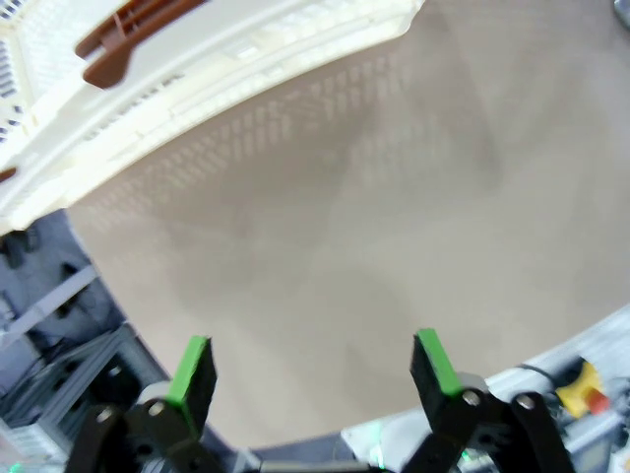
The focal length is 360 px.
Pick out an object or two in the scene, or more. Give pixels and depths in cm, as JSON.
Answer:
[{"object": "basket", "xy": [247, 50], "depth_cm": 16.6}]

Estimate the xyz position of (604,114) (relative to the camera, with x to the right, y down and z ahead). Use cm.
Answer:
(28.5, -12.5, 24.8)

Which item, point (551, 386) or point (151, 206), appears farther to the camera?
point (551, 386)

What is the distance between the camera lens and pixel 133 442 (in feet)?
0.279

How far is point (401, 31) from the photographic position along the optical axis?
0.796 ft

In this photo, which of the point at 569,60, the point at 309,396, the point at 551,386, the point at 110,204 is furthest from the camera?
the point at 551,386

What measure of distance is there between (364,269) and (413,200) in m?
0.076

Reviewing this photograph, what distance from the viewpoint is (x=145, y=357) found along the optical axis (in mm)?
1395

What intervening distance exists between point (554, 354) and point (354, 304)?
425 millimetres

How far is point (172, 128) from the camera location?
0.880 feet

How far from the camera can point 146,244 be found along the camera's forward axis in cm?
32.8

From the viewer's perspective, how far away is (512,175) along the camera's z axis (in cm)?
28.0

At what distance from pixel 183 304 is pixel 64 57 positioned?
29.2 cm

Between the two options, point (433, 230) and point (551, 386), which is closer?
point (433, 230)

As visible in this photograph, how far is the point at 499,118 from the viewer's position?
26.5 cm

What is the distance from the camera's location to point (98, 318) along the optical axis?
4.520 ft

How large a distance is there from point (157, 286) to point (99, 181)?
0.399 ft

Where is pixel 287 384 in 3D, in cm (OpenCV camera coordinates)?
(-2.8, 15.7, 37.3)
